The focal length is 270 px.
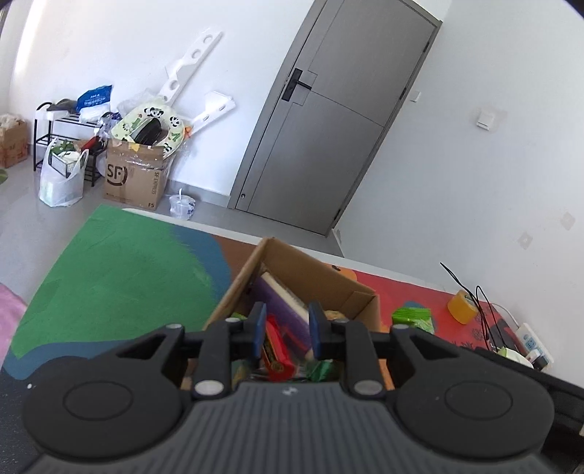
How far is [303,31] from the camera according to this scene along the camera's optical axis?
1324 millimetres

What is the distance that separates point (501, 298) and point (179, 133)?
1.722 metres

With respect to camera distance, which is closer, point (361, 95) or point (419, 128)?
point (419, 128)

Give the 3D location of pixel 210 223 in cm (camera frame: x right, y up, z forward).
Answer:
(-52.4, 14.0, 176.2)

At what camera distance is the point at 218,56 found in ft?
4.459

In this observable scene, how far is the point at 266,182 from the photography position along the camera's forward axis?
6.371 ft

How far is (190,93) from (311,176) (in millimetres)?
1047

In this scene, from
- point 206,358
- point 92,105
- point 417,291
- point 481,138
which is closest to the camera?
point 206,358

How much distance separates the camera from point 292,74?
1501 millimetres

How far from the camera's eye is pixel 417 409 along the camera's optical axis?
0.049m

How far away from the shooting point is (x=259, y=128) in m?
1.692

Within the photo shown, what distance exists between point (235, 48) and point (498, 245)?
5.773 feet

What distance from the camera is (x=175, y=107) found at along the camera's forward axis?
150.5 cm

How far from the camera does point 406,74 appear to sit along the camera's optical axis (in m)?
1.539

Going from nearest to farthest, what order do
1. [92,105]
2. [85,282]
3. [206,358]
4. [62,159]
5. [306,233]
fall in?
[206,358], [85,282], [62,159], [92,105], [306,233]

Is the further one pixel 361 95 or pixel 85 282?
pixel 361 95

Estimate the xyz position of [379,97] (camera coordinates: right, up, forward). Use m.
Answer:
(0.635, 1.035, 1.644)

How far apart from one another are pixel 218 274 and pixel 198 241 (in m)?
0.076

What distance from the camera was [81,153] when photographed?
1.180m

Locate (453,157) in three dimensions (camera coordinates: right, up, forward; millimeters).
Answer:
(846, 448, 1159)

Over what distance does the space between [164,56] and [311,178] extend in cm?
137.3

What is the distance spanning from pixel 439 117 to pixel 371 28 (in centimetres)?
77.7

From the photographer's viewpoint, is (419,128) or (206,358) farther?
(419,128)
